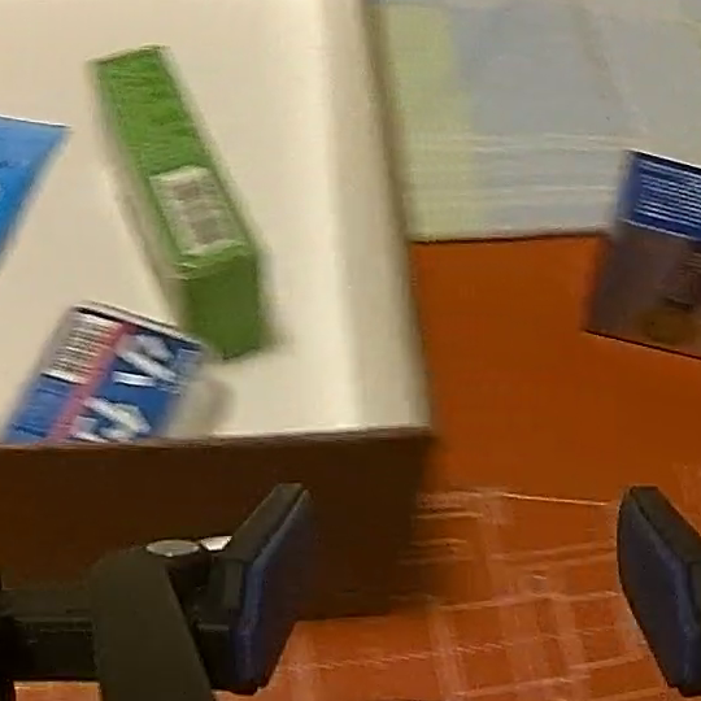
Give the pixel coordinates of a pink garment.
Can't see any pink garment.
Measured side to side, is the green carton larger than 8.3 cm? Write 1 for yes and 0 for no.
0
